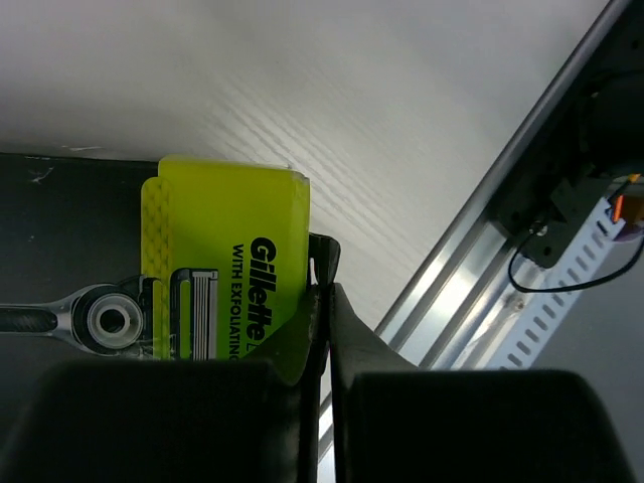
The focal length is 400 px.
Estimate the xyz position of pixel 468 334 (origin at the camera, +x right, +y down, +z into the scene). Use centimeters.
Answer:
(9.5, 6.2, 26.6)

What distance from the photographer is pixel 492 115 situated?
238 millimetres

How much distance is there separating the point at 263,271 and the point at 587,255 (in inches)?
10.81

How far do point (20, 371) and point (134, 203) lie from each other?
6.6 centimetres

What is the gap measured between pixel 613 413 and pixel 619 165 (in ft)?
0.767

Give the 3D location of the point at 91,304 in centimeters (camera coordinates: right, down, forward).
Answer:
(-7.2, 1.9, 12.0)

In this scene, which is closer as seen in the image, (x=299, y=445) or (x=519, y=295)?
(x=299, y=445)

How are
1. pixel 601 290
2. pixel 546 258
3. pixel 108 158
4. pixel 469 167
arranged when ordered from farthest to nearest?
pixel 601 290
pixel 546 258
pixel 469 167
pixel 108 158

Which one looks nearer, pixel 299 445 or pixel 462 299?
pixel 299 445

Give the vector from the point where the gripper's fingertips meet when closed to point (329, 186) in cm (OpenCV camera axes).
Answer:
(0.3, -4.9, 6.2)

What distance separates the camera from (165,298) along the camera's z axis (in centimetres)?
11.5

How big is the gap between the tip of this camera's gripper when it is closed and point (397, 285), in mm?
101

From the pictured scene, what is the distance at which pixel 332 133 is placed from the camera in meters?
0.206

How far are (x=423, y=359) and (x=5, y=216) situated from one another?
22.8 centimetres

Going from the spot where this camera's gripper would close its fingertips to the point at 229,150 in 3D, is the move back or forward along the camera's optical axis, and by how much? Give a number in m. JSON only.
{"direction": "forward", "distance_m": 0.041}

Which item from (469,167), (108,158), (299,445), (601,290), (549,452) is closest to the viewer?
(549,452)

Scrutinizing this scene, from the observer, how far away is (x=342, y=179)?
0.213 meters

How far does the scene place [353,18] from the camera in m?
0.198

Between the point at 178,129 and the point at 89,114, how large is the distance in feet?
0.119

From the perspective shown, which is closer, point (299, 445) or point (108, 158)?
point (299, 445)

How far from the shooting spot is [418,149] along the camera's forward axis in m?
0.225

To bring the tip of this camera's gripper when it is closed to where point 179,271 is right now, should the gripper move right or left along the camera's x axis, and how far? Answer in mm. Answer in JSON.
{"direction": "left", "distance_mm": 41}

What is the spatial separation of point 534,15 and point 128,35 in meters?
0.226

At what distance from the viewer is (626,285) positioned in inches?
12.45

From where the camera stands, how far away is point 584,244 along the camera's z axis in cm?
28.8

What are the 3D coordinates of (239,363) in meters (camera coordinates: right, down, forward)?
(-0.008, 0.010, 0.034)

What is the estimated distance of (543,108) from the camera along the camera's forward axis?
25.0cm
